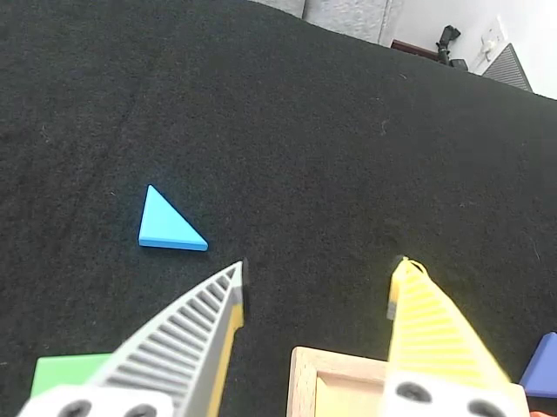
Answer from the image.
Question: Of the small light-blue triangle near (x=166, y=226) and the spot at pixel (x=529, y=67), which is a longer way from the camera?
Answer: The spot at pixel (x=529, y=67)

Question: What's the distance to the spot at pixel (x=99, y=268) from the camera position (metres)?
Answer: 0.190 m

Question: Let me know whether the spot at pixel (x=55, y=231) is farther from the camera than 0.1 m. Write 1 for yes and 0 for no.
Answer: 1

Question: I'd like the distance from the camera to the spot at pixel (x=171, y=202). Measure in metres.
Answer: 0.219 m

Question: How long would a straight line from the small light-blue triangle near (x=166, y=226) to the spot at pixel (x=55, y=231) be (metres)?
Answer: 0.053 m

Question: Please estimate how far the spot at pixel (x=99, y=268) lies from the spot at pixel (x=171, y=202). Measure in metres.
Answer: 0.050 m

Question: Which has more distance from the camera: the spot at pixel (x=166, y=290) or the spot at pixel (x=508, y=301)?
Answer: The spot at pixel (x=508, y=301)

Question: Looking at this photo, what's the depth of the spot at pixel (x=59, y=372) (metres)?
Answer: 0.156 m

